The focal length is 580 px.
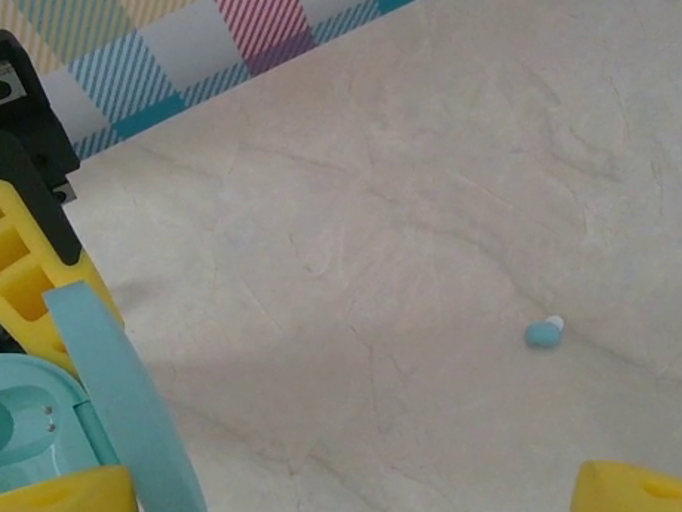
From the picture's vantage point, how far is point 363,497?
371 mm

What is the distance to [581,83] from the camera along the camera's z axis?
518mm

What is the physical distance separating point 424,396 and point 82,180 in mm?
447

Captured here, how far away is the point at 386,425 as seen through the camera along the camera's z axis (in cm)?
39.4

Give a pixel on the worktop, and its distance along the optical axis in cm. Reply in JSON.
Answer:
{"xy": [470, 186], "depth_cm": 48.8}

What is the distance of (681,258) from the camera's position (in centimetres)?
40.4

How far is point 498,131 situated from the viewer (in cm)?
51.3

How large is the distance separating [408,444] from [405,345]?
7.2 cm

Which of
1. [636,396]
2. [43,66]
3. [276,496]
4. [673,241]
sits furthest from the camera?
[43,66]

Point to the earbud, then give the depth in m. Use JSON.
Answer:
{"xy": [543, 334], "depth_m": 0.389}

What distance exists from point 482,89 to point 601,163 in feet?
0.45

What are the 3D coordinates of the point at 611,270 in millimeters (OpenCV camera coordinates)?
(193, 11, 413)

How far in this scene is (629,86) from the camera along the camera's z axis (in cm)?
50.2

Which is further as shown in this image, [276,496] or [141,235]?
[141,235]

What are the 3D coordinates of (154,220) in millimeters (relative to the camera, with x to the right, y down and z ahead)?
(-180, -34, 566)

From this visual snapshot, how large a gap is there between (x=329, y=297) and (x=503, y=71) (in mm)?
277

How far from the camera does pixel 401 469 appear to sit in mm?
375

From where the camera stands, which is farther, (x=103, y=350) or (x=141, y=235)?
(x=141, y=235)

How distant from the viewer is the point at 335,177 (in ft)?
1.75
